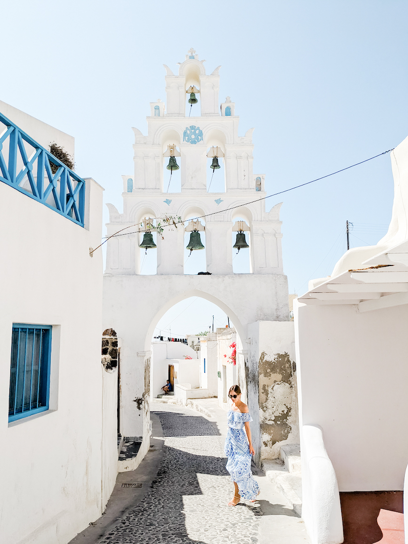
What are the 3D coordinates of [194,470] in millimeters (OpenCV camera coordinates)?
(-167, 3519, 7191)

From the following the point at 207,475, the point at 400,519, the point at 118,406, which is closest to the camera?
the point at 400,519

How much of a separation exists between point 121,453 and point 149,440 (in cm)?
219

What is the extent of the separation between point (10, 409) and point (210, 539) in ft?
8.40

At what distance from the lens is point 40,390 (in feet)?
13.2

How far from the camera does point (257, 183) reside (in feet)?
31.3

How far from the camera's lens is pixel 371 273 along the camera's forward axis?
3.00 metres

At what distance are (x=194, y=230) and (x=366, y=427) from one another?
6067mm

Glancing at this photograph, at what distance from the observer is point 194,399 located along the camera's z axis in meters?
18.4

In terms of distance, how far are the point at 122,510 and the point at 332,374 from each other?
3.29 metres

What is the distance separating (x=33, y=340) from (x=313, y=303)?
9.66 feet

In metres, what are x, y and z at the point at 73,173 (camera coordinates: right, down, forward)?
(-1.57, -1.18, 4.90)

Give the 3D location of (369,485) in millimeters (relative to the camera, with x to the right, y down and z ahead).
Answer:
(1755, 2272, 4316)

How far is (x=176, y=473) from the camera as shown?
23.1 feet

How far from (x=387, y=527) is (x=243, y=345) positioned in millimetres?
5284

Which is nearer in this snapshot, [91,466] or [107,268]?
[91,466]

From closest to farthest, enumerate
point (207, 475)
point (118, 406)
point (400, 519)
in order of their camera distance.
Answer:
1. point (400, 519)
2. point (207, 475)
3. point (118, 406)

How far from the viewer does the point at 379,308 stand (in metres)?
4.25

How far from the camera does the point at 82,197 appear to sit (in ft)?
16.7

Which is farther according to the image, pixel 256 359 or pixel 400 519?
pixel 256 359

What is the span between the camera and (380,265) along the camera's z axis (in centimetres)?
283

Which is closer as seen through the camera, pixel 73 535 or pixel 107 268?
pixel 73 535

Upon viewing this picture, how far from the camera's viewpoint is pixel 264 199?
9.30 m
